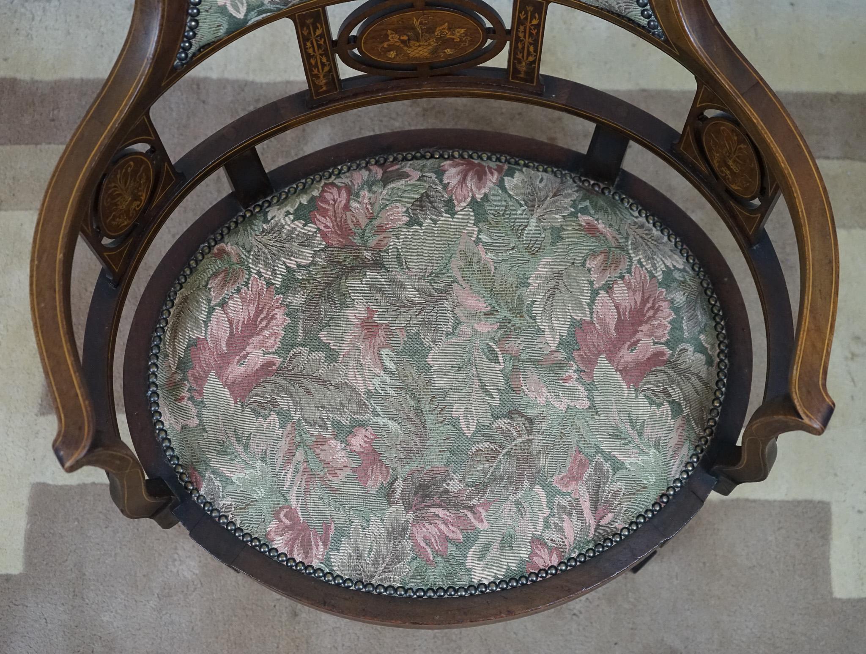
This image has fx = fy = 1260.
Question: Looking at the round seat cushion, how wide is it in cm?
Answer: 44 centimetres.

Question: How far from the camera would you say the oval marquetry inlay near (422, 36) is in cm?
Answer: 95 centimetres.

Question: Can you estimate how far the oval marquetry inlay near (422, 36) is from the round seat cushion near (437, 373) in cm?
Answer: 26 centimetres.

